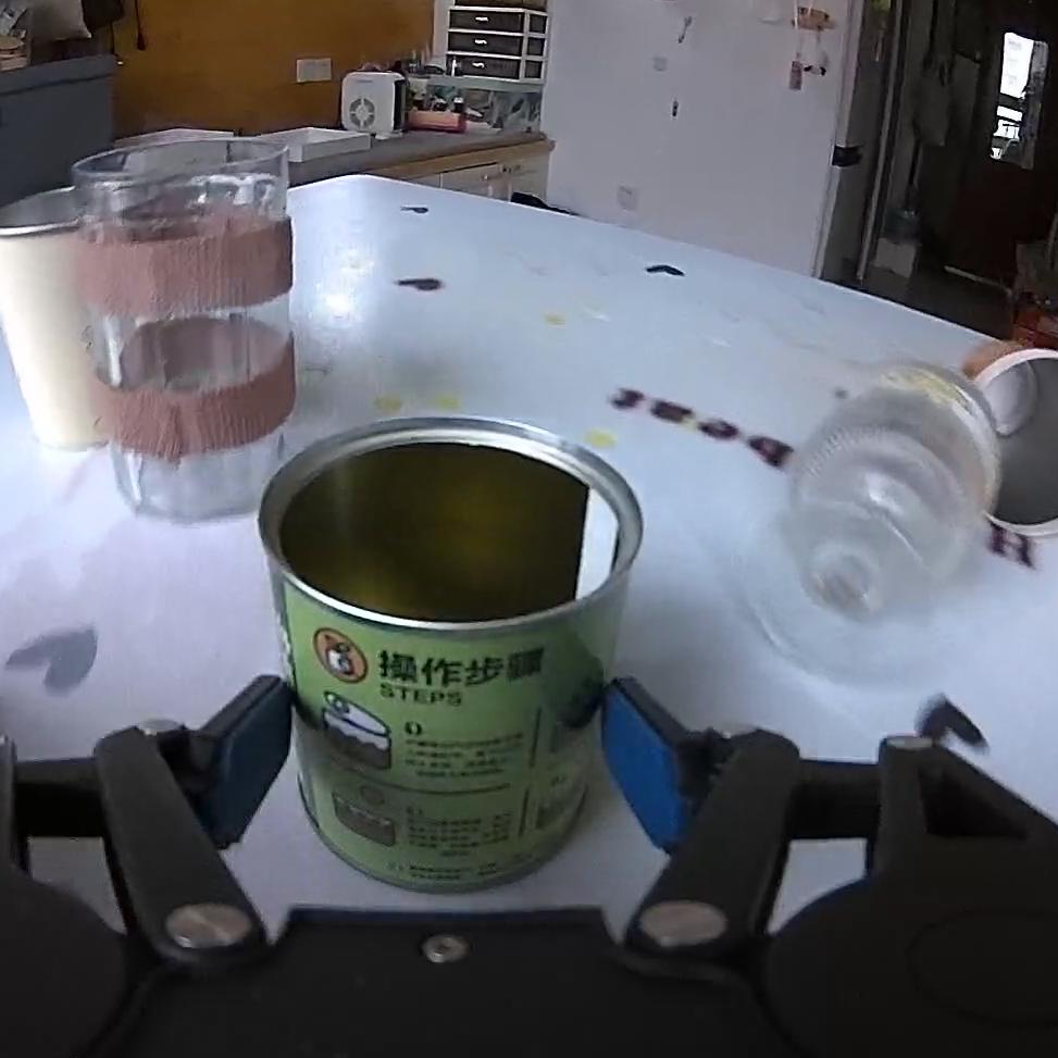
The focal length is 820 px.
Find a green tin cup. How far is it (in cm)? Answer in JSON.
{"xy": [449, 674], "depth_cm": 11.5}
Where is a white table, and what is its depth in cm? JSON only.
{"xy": [654, 305], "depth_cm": 52.1}
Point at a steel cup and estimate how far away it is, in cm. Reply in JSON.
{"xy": [1045, 451], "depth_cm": 29.2}
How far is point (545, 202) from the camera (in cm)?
292.0
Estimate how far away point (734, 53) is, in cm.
229.4
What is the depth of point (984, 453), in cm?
23.6
